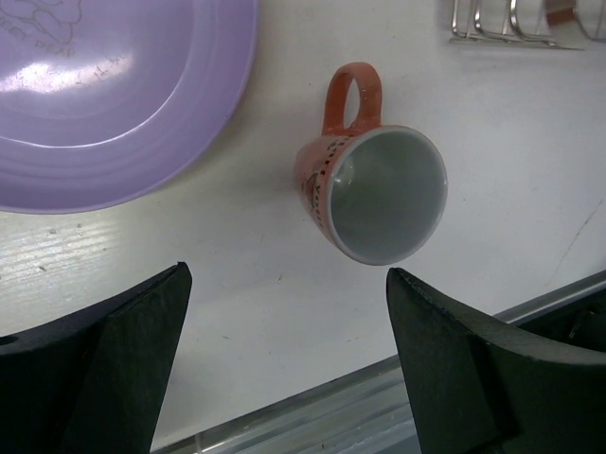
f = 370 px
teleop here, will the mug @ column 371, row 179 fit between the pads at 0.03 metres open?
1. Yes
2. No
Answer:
2.
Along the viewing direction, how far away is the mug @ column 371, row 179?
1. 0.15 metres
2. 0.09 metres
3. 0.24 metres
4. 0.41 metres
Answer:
3.
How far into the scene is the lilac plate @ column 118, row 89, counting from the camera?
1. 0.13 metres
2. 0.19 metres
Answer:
2.
